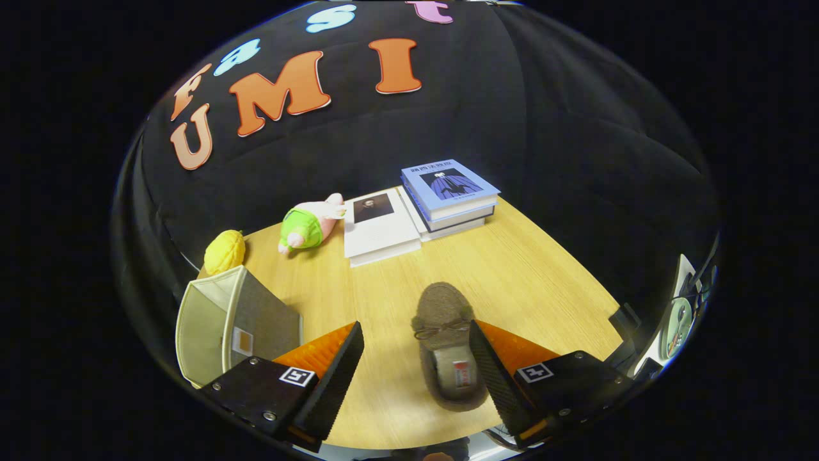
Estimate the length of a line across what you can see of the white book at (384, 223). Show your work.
Real size ≈ 15.7 cm
Edges: (345, 235), (410, 217)
Size in pixels = sqrt((410 - 345)^2 + (235 - 217)^2) = 67 px
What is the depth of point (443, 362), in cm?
18.1
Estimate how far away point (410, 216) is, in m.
0.503
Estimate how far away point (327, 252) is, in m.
0.468
